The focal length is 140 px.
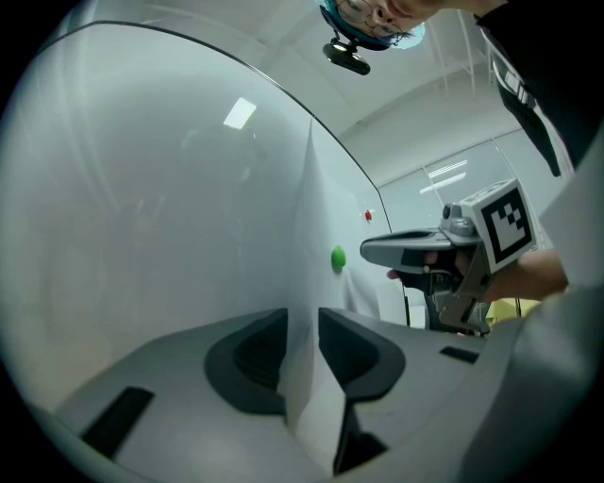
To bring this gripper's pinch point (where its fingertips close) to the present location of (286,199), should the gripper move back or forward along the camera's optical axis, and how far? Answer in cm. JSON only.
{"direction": "forward", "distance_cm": 3.6}

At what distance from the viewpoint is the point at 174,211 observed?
6.8cm

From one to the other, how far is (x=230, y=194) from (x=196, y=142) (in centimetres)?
5.4

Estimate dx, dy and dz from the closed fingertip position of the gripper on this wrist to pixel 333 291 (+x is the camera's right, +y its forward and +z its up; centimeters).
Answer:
(2.6, 4.3, -0.4)

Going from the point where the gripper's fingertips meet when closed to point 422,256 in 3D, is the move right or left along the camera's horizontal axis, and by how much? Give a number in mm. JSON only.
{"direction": "right", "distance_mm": 112}

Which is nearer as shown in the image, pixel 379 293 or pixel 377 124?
pixel 379 293

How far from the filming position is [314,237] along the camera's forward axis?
0.162 meters

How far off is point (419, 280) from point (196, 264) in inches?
8.79

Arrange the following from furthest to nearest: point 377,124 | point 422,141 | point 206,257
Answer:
point 377,124, point 422,141, point 206,257

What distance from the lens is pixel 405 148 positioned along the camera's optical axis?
151.8cm

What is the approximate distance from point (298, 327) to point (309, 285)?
0.040 m

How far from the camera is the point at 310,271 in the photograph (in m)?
0.138

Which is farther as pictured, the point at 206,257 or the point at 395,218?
the point at 395,218

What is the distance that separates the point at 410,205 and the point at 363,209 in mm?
1693

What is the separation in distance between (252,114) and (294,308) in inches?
9.07

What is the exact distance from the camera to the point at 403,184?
1.579 m

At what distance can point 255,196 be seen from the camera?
0.380 feet

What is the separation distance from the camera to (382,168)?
1734mm

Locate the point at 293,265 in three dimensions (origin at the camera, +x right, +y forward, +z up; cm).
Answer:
(-0.9, 12.8, -2.3)

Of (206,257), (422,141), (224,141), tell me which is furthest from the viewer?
(422,141)

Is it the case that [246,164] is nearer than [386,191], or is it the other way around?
[246,164]

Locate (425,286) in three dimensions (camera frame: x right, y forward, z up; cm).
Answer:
(14.7, 13.7, -5.6)

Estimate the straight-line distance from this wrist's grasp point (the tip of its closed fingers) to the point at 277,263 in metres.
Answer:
0.046

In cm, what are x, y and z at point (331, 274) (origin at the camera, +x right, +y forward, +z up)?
(3.3, 16.0, -4.0)

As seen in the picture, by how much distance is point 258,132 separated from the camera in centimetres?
14.1

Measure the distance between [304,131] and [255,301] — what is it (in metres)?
0.297

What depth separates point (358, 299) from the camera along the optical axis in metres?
0.186
